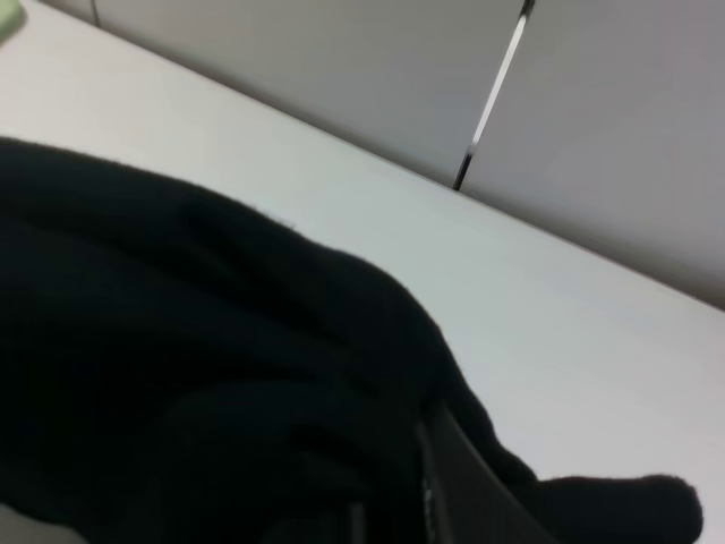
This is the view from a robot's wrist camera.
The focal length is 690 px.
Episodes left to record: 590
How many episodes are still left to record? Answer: There are 590 episodes left to record.
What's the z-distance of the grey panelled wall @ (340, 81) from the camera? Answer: 64.7 cm.
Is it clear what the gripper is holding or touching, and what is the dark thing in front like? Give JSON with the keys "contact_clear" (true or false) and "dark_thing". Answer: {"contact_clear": false, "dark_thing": "a black, soft-looking, cloth-like mass"}
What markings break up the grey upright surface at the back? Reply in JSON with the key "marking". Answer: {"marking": "thin upright seams or gaps"}
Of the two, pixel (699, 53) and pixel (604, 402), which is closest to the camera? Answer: Pixel (699, 53).
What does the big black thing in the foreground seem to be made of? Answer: It seems to be made of soft fabric, though it is too dark to tell which kind.
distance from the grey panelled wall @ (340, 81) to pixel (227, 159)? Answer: 12.9 cm.
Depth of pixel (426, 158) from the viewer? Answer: 67.6 cm.
